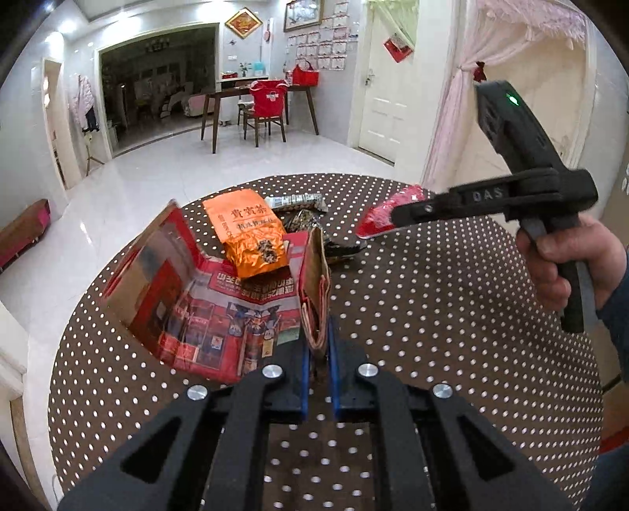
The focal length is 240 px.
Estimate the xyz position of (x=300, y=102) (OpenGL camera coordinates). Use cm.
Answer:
(-23.1, 227.6, -288.7)

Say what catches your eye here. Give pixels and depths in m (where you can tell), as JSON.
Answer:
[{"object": "dotted tablecloth", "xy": [452, 315], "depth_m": 0.164}, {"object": "orange tea packet", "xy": [250, 232]}, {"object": "flattened box", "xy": [189, 283]}]

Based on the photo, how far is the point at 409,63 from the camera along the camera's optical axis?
158.1cm

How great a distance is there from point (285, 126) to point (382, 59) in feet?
6.25

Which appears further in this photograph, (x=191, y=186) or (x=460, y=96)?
(x=191, y=186)

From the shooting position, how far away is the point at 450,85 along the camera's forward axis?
1.10 meters

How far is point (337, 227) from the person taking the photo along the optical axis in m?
0.23

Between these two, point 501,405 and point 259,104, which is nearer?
point 501,405

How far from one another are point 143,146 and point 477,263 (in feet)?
14.47

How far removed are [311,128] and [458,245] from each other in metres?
3.33

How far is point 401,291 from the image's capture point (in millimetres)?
181

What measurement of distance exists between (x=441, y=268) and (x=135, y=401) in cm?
26.4

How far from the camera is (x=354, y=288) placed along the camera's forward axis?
182 millimetres

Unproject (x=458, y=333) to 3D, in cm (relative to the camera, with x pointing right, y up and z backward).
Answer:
(10.5, -5.2, -15.2)

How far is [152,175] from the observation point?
1.96 meters

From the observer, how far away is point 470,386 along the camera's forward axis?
0.12 metres

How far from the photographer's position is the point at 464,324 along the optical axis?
6.22 inches

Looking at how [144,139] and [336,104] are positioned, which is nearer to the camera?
[336,104]
